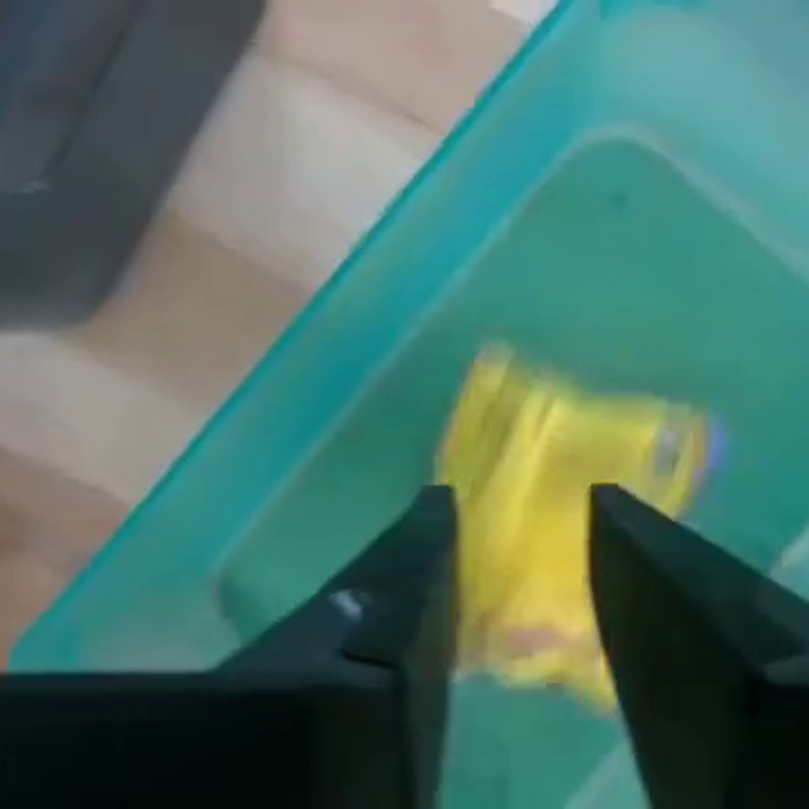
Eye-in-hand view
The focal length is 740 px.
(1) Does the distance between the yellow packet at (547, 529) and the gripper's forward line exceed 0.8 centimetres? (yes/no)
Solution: yes
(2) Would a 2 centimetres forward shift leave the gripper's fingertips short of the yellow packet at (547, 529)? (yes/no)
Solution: yes
